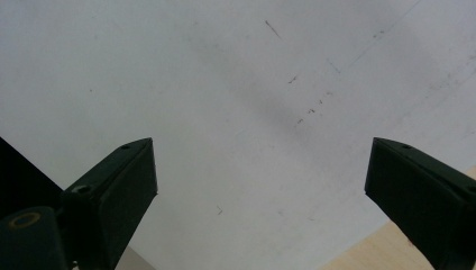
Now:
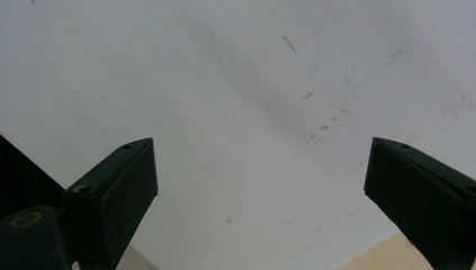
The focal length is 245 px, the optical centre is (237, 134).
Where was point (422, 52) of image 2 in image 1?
[404, 31]
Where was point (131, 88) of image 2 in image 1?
[119, 78]
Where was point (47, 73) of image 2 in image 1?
[38, 67]
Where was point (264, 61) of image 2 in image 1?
[248, 46]
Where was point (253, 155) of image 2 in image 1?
[241, 143]
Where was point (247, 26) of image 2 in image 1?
[230, 12]
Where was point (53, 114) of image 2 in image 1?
[44, 108]
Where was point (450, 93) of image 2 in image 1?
[436, 72]
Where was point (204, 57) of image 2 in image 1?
[189, 45]
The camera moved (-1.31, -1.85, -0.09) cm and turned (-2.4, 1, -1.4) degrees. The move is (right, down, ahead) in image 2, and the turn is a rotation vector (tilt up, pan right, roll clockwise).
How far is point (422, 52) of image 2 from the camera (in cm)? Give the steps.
Match in image 1: (404, 31)
Lens distortion: small
With the camera's turn undone = (404, 31) rotated by (2.4, -1, 1.4) degrees = (403, 24)
Shift in y = 24 − 52 = -28 px
Pixels from centre = 24 − 134 = -110 px
Depth = (focal length × move down − pixels from centre × move ahead) / shift = (245 × (-1.85) − (-110) × (-0.09)) / (-28) = (-453.25 − 9.9) / (-28) = -463.15 / (-28) = 16.5 cm
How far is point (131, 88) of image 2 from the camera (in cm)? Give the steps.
Match in image 1: (119, 78)
Lens distortion: small
With the camera's turn undone = (119, 78) rotated by (2.4, -1, 1.4) degrees = (114, 64)
Shift in y = 64 − 88 = -24 px
Pixels from centre = 64 − 134 = -70 px
Depth = (focal length × move down − pixels from centre × move ahead) / shift = (245 × (-1.85) − (-70) × (-0.09)) / (-24) = (-453.25 − 6.3) / (-24) = -459.55 / (-24) = 19.1 cm
